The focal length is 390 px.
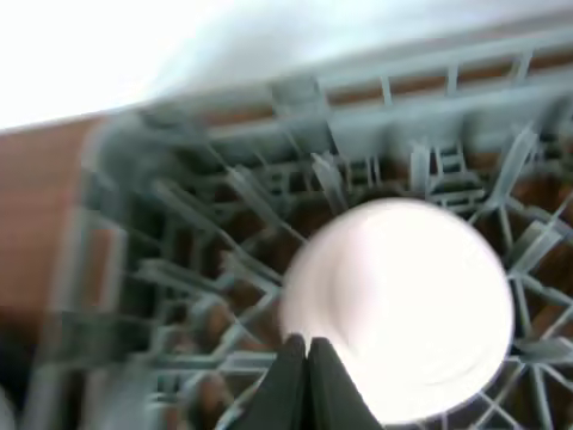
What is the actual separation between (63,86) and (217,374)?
1.052 feet

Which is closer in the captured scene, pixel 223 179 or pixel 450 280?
pixel 450 280

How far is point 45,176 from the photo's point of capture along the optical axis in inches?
17.23

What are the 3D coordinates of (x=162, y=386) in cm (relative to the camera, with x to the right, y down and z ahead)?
(-8.9, 12.4, 28.5)

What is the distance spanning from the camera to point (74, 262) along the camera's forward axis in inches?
9.65

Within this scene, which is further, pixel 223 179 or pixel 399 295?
pixel 223 179

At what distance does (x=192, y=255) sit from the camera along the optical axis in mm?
322

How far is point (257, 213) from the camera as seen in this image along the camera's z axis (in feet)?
1.017

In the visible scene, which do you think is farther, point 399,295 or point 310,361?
point 399,295

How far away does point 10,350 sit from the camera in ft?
1.116

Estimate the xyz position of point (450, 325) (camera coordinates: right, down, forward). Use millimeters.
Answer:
(74, 50, 170)

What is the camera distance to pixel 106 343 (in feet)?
0.836

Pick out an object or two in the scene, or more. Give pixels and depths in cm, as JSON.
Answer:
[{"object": "bowl", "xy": [399, 303], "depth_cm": 18.0}]

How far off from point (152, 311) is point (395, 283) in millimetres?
195

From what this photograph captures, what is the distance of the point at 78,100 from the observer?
41.8 cm

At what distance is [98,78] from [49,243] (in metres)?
0.171

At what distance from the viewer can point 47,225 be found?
1.344 ft

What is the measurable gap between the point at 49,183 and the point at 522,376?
0.468 m
